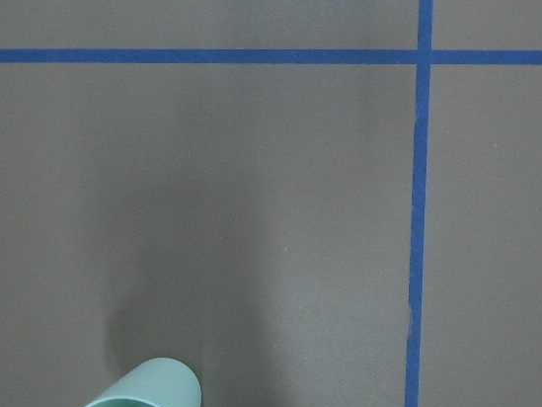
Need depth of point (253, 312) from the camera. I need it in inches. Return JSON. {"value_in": 13.5}
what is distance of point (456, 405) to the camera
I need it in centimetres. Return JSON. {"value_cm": 33.8}
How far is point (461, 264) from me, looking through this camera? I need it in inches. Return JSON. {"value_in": 13.0}
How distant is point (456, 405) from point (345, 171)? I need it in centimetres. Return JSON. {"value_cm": 19.6}
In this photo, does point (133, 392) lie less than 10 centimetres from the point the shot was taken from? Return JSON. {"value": false}
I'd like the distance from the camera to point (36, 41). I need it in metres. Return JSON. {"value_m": 0.339}
